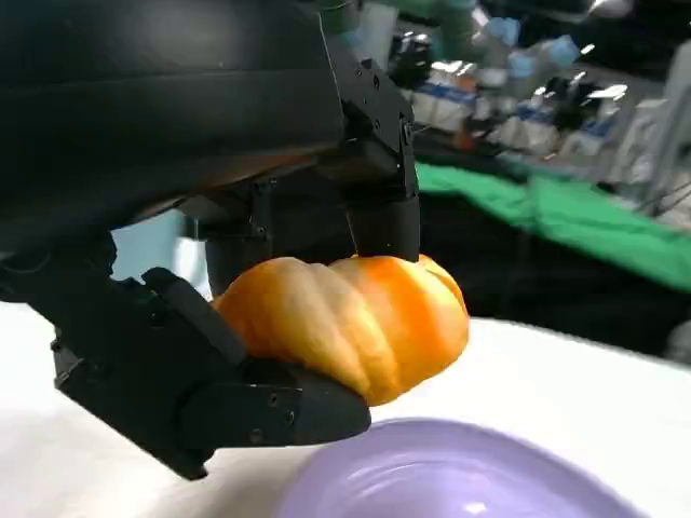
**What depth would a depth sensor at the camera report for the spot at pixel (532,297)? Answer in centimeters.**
Roughly 62.3 centimetres

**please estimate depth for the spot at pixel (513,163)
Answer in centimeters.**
Roughly 102.1 centimetres

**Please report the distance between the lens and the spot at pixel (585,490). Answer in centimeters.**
Roughly 23.0 centimetres

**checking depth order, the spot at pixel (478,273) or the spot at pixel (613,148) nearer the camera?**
The spot at pixel (478,273)

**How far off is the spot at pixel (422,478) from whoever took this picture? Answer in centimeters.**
Roughly 22.9 centimetres

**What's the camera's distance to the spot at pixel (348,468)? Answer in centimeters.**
Roughly 21.9 centimetres

